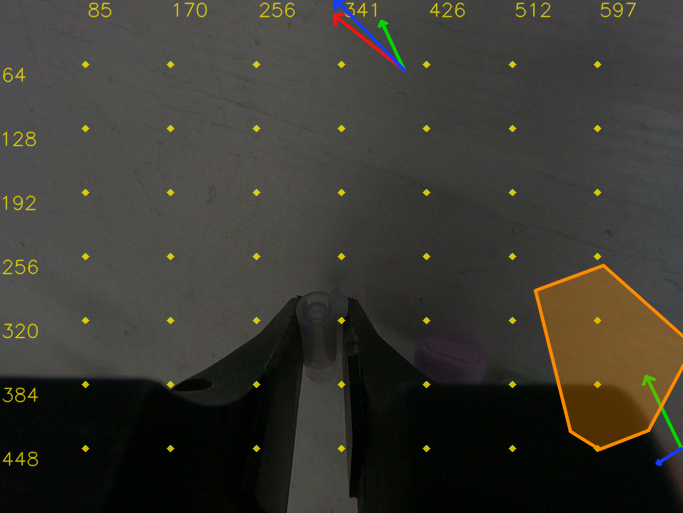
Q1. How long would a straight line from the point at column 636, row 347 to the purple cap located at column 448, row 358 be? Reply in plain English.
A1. The vector from the point at column 636, row 347 to the purple cap located at column 448, row 358 has a length of 5.6 cm.

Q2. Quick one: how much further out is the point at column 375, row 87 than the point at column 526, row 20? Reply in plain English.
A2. Compared with the point at column 526, row 20, the point at column 375, row 87 is farther from the lens by 2.3 cm.

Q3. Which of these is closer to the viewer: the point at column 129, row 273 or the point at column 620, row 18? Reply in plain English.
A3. For the point at column 129, row 273 versus the point at column 620, row 18, closer to the camera is the point at column 620, row 18.

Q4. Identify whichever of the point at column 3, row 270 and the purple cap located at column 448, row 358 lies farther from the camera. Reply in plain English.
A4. Between the point at column 3, row 270 and the purple cap located at column 448, row 358, the one lying at greater depth is the point at column 3, row 270.

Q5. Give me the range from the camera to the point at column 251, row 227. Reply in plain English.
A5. The camera sees the point at column 251, row 227 at a depth of 17.5 cm.

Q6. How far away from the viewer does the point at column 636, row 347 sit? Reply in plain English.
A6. Along the camera's viewing axis, the point at column 636, row 347 is 12.5 cm out.

